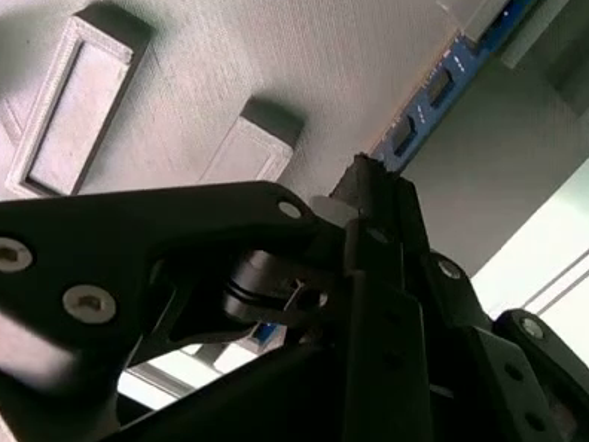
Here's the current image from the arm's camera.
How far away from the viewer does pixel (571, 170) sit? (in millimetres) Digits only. 167
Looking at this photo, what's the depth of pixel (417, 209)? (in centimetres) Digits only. 14.3
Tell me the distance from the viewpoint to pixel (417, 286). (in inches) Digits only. 4.6
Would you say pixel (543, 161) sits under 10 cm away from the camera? No
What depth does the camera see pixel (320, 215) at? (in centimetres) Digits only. 13.4
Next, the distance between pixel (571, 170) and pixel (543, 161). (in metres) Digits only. 0.009
